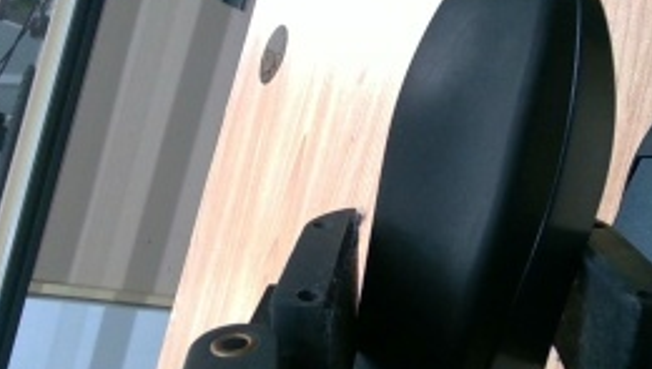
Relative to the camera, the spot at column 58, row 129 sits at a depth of 1.06 m.
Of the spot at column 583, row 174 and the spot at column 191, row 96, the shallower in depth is the spot at column 583, row 174.
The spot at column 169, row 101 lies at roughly 1.48 m from the camera.
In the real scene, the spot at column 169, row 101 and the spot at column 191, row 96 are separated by 0.06 m, point to point.
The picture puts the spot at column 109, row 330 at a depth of 1.39 m.
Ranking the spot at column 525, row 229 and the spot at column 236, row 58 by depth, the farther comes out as the spot at column 236, row 58.
